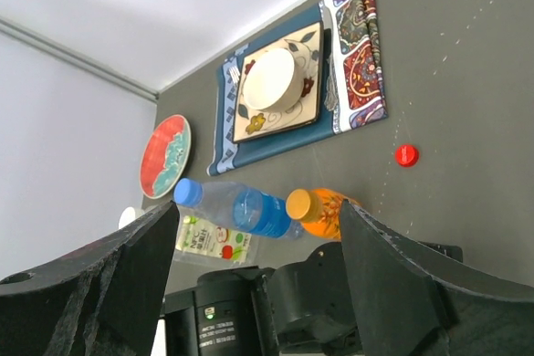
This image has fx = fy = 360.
From the camera's view, the space between the bottle @ (234, 205) and the red cap @ (406, 155) lies on which side of the red cap @ (406, 155), right or left?
Left.
Going left to right through the image, is the red cap @ (406, 155) the first of the red cap @ (406, 155) and the blue cap @ (187, 190) you would count?
No.
